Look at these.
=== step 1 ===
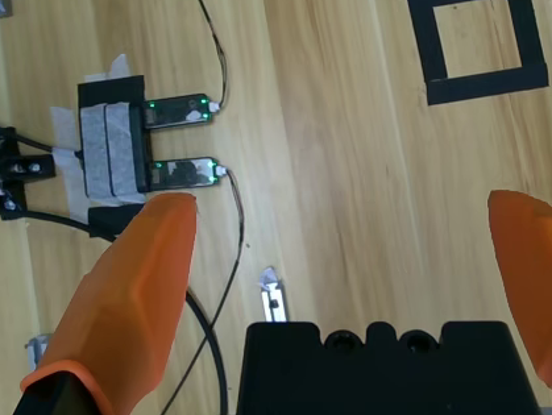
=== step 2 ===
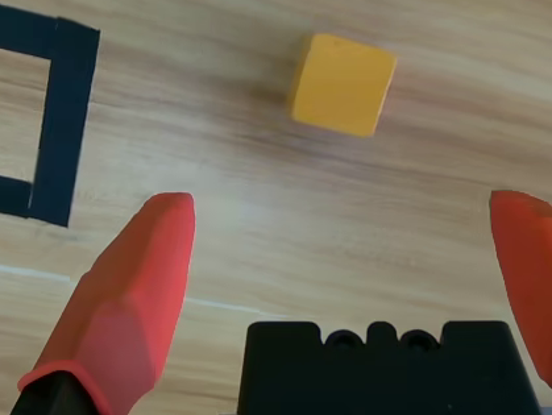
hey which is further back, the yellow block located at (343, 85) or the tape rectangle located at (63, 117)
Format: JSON {"estimate": "tape rectangle"}
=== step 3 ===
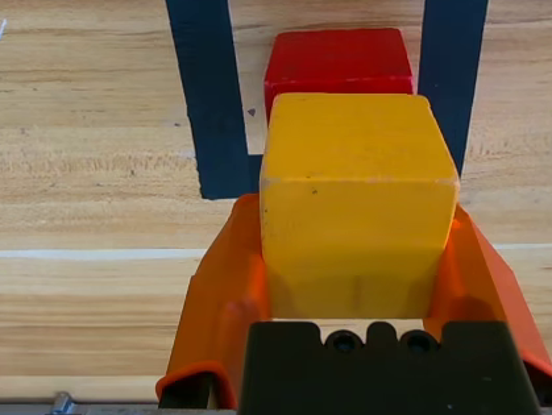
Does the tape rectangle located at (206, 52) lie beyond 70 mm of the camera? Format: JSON {"estimate": true}
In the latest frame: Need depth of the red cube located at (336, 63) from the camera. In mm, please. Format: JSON {"estimate_mm": 140}
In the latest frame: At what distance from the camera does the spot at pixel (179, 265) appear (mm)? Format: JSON {"estimate_mm": 235}
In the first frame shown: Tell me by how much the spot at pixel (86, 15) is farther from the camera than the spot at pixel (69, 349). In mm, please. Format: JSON {"estimate_mm": 346}
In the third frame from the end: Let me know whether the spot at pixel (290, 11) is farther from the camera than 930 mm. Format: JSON {"estimate": false}
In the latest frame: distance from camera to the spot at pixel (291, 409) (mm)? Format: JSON {"estimate_mm": 70}
